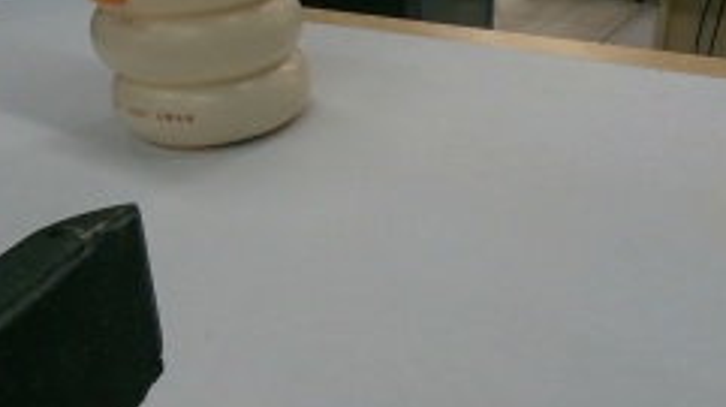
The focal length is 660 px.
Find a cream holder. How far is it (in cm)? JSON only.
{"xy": [197, 19], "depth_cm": 29.4}
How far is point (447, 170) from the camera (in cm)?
30.4
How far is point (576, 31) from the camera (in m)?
2.896
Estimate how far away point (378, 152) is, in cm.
32.3
